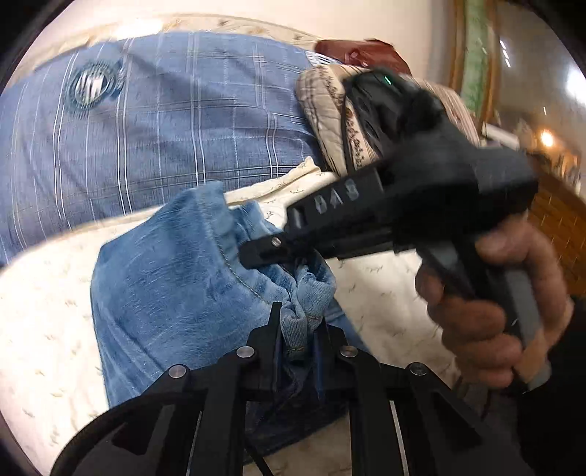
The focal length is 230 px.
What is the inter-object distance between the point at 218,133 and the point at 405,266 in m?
0.376

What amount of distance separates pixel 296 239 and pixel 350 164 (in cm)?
37.4

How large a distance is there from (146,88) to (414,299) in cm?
51.7

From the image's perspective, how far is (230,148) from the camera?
14.92 inches

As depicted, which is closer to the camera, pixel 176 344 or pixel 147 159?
pixel 176 344

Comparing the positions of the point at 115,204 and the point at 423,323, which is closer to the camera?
the point at 423,323

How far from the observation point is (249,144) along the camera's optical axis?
1.297 feet

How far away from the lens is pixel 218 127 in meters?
0.357

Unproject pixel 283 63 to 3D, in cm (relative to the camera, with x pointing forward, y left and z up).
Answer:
(38.3, 2.7, 42.1)

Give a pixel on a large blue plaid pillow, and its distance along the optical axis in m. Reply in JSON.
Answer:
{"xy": [164, 128], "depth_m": 0.304}

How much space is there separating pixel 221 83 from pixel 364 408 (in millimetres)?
476

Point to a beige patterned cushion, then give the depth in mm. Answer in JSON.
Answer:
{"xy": [325, 109], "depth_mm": 395}

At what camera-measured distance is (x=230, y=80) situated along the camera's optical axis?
32.8cm

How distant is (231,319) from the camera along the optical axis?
0.368 ft

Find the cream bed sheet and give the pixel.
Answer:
(44,311)

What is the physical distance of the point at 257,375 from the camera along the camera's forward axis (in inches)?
2.63

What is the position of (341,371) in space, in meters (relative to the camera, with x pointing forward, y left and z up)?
(0.070, -0.016, -0.043)

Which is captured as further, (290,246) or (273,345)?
(290,246)

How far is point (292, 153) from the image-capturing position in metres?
0.442

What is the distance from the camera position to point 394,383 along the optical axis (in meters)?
0.061
